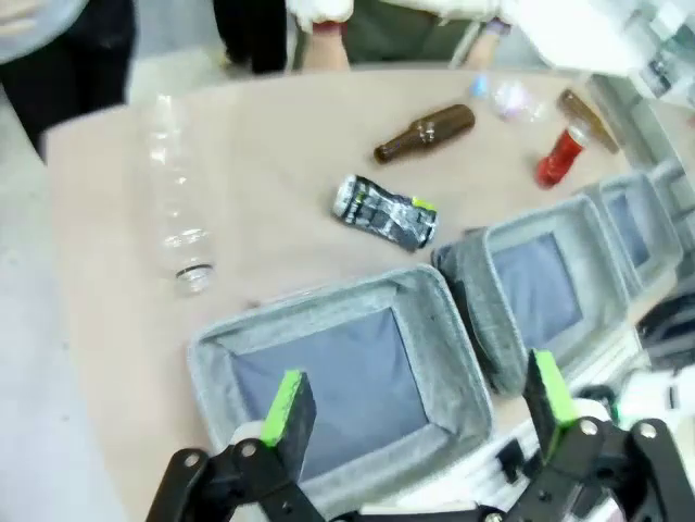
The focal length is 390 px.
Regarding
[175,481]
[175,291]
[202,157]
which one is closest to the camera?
[175,481]

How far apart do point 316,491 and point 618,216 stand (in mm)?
777

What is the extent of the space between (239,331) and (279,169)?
0.22 meters

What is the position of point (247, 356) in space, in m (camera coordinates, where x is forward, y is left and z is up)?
(0.414, 0.110, -0.097)

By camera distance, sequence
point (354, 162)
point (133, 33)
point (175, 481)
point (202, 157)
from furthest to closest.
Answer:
point (133, 33) > point (354, 162) > point (202, 157) > point (175, 481)

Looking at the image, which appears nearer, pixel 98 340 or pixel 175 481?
pixel 175 481

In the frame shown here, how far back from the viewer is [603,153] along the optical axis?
30.24 inches

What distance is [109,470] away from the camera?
0.33m

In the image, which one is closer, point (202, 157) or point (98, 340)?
point (98, 340)

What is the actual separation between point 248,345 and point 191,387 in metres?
0.08

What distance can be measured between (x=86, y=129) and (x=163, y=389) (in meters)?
0.36

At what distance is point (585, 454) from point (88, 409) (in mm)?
449

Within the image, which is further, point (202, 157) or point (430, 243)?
point (430, 243)

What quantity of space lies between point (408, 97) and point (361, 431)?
0.51m

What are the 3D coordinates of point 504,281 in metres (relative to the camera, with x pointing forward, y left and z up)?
(0.553, -0.232, -0.021)

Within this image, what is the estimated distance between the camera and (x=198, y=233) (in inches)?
17.45

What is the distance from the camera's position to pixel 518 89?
636mm

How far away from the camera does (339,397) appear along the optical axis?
434 millimetres

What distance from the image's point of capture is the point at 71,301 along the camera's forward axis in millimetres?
372

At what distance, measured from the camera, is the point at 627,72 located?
105.4 centimetres

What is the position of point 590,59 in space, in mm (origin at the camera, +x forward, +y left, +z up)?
(948, -760, 651)

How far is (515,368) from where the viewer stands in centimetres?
43.1

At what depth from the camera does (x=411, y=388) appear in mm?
465
